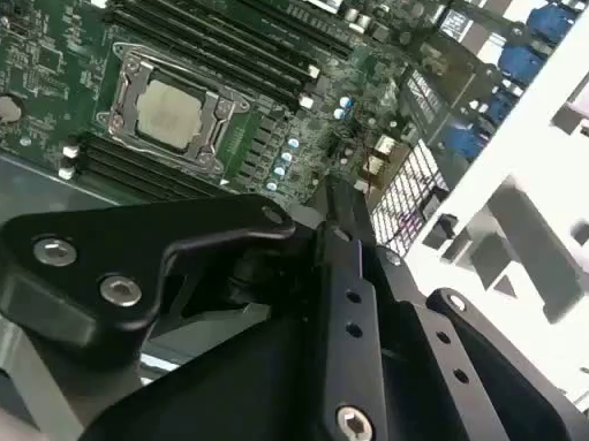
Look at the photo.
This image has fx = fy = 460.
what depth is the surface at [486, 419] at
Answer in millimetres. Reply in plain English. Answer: The z-distance from the camera to the surface at [486, 419] is 75 mm.
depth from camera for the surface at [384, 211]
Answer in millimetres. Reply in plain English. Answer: The z-distance from the camera to the surface at [384, 211] is 310 mm.
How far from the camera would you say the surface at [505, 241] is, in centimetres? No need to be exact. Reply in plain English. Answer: From where the picture was taken, the surface at [505, 241] is about 39 cm away.
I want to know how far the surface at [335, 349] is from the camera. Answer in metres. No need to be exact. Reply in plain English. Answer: From where the picture was taken, the surface at [335, 349] is about 0.08 m away.
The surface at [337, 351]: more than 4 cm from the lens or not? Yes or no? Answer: yes
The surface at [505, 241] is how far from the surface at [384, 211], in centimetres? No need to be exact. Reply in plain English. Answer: The direct distance between the surface at [384, 211] and the surface at [505, 241] works out to 15 cm.
